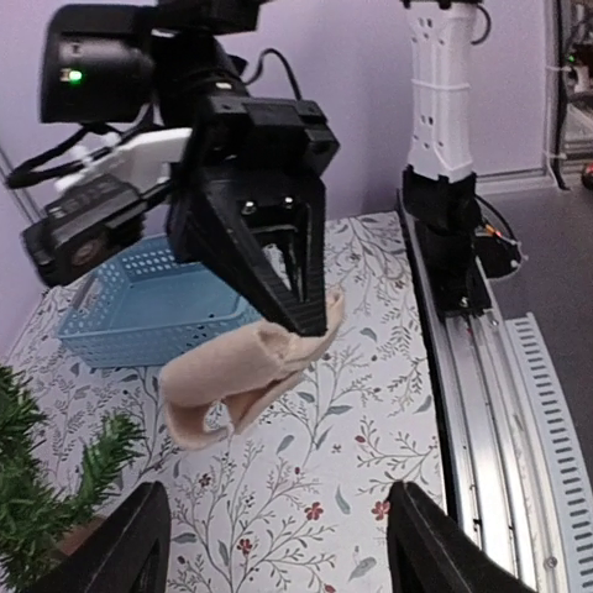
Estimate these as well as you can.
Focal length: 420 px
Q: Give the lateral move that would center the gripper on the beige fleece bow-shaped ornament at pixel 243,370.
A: left: 13 mm
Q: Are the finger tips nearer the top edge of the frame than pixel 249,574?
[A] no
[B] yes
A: B
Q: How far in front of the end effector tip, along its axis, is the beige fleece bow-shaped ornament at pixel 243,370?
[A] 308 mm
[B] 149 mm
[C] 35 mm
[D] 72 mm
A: D
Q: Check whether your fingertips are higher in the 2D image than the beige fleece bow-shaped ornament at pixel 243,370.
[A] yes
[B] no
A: B
